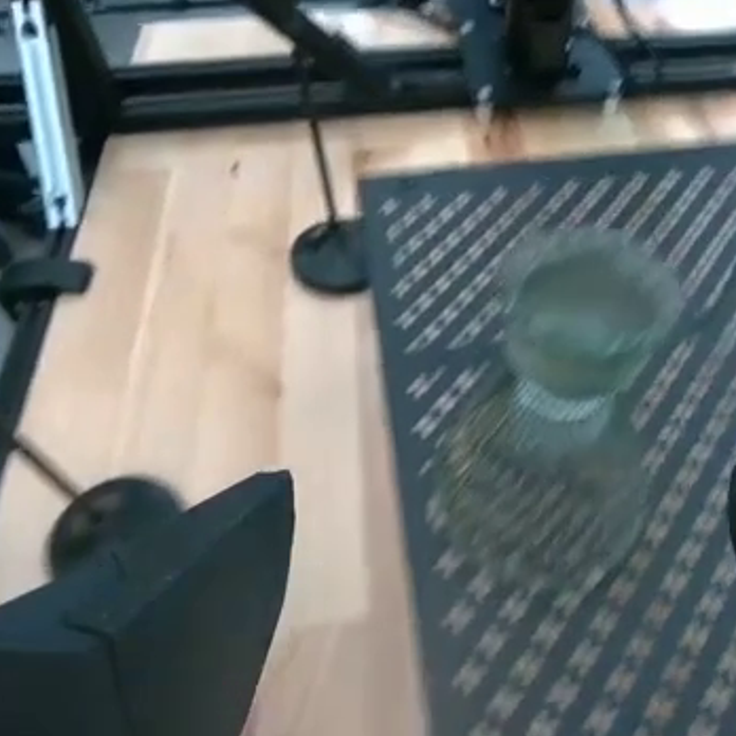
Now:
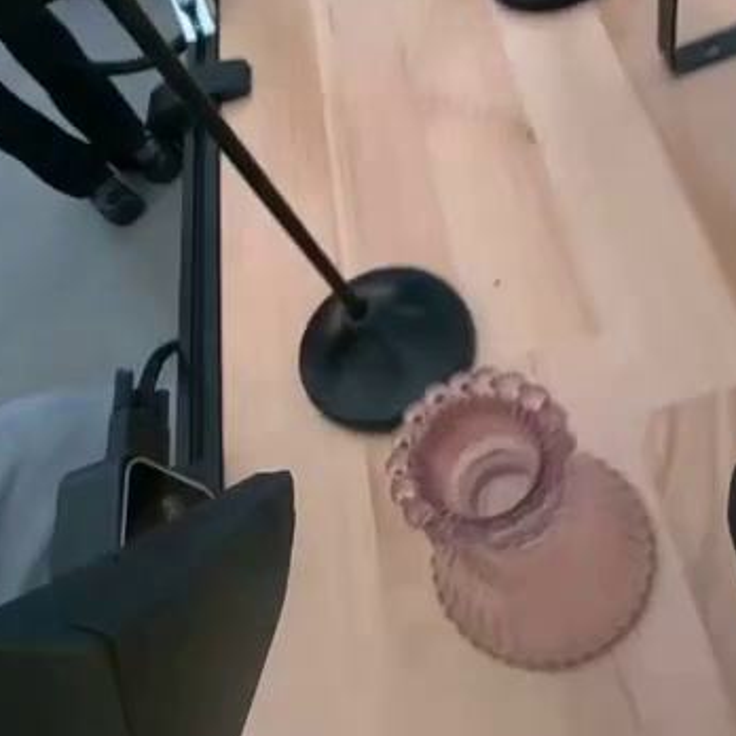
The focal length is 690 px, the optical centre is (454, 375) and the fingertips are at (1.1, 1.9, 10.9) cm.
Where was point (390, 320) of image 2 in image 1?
[117, 528]
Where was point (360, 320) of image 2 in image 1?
[96, 524]
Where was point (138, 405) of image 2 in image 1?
out of view
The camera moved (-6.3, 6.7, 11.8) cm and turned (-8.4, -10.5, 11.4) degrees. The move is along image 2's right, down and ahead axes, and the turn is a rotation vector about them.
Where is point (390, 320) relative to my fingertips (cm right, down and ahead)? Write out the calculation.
Same point in image 1: (117, 528)
Lens distortion: small
Without the rotation = (117, 528) rotated by (8.4, 10.5, -11.4) degrees = (291, 464)
Shift in y = 464 − 320 = 144 px
Pixels from centre = 464 − 375 = 89 px
Depth = (focal length × move down − pixels from centre × move ahead) ÷ shift = (690 × 6.7 − 89 × 11.8) ÷ 144 = (4623 − 1050.2) ÷ 144 = 3572.8 ÷ 144 = 24.8 cm
Right of the camera = (x − centre x) × depth ÷ focal length = (390 − 454) × 24.8 ÷ 690 = -2.3 cm
Down from the camera = (y − centre y) × depth ÷ focal length = (320 − 375) × 24.8 ÷ 690 = -2.0 cm
From the fingertips = (right, down, depth) − fingertips = (-2.3, -2.0, 24.8) − (1.1, 1.9, 10.9) = (-3.4, -3.9, 13.9) cm
Between the fingers? no
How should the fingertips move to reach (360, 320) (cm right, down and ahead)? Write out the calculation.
Same point in image 1: (96, 524)
Lens distortion: small
Without the rotation = (96, 524) rotated by (8.4, 10.5, -11.4) degrees = (273, 464)
Shift in y = 464 − 320 = 144 px
Pixels from centre = 464 − 375 = 89 px
Depth = (focal length × move down − pixels from centre × move ahead) ÷ shift = (690 × 6.7 − 89 × 11.8) ÷ 144 = (4623 − 1050.2) ÷ 144 = 3572.8 ÷ 144 = 24.8 cm
Right of the camera = (x − centre x) × depth ÷ focal length = (360 − 454) × 24.8 ÷ 690 = -3.4 cm
Down from the camera = (y − centre y) × depth ÷ focal length = (320 − 375) × 24.8 ÷ 690 = -2.0 cm
From the fingertips = (right, down, depth) − fingertips = (-3.4, -2.0, 24.8) − (1.1, 1.9, 10.9) = (-4.5, -3.9, 13.9) cm
Between the fingers? no
